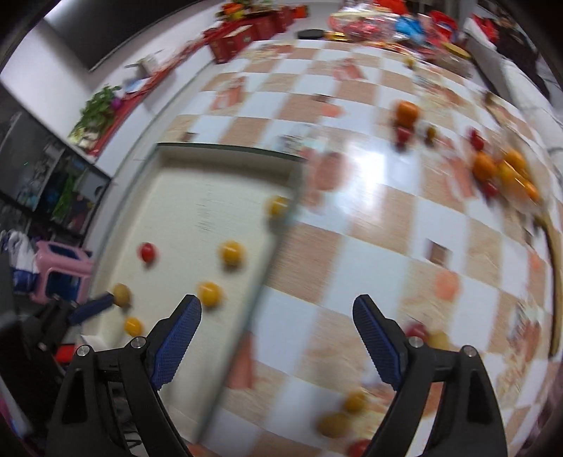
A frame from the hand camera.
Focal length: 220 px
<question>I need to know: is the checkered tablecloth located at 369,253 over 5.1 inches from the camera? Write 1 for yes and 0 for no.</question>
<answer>1</answer>
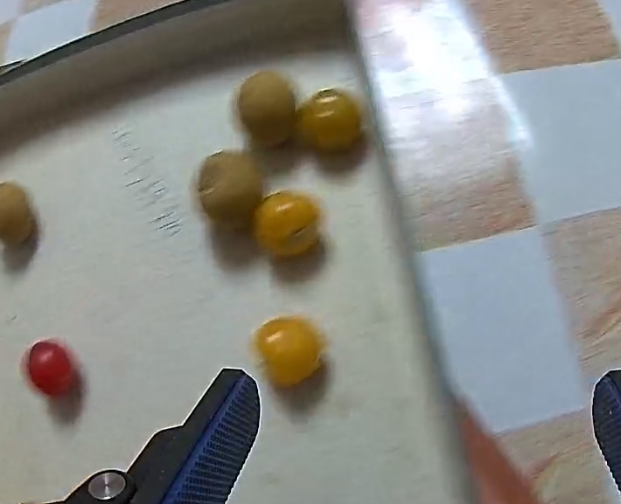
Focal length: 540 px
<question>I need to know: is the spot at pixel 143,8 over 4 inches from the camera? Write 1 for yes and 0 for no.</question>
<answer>1</answer>
